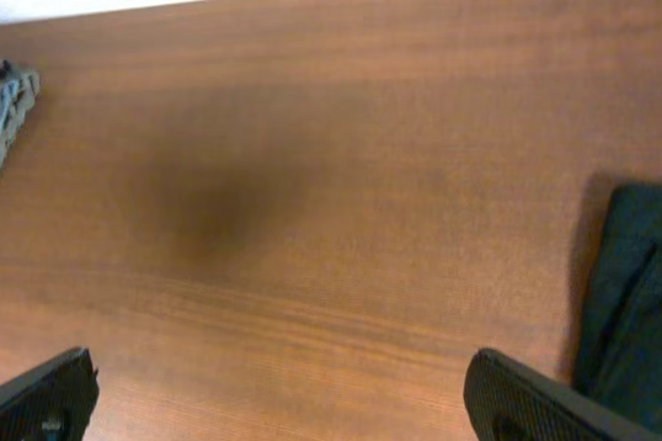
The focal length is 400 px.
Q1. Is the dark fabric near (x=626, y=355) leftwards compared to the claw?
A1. No

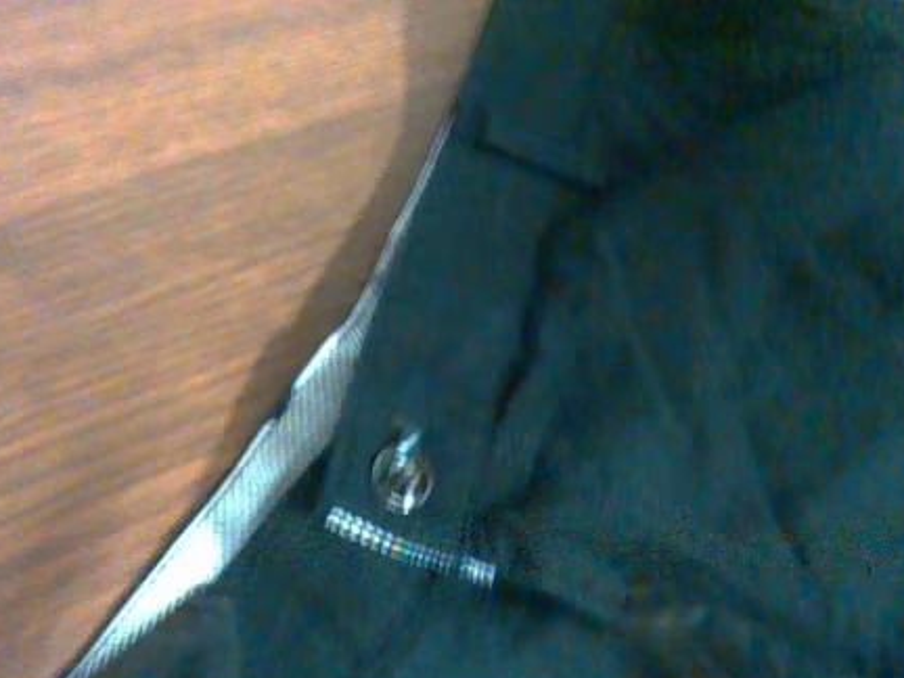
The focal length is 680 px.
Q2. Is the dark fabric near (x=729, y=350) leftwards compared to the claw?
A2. No

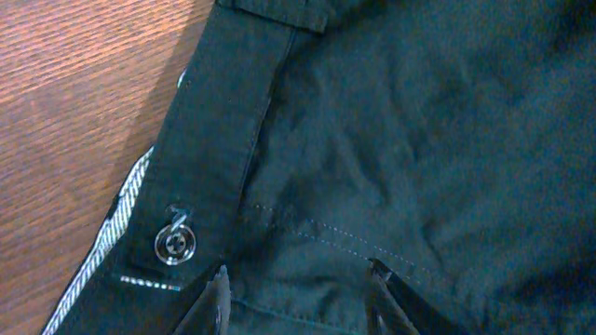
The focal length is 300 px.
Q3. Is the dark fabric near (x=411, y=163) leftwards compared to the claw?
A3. No

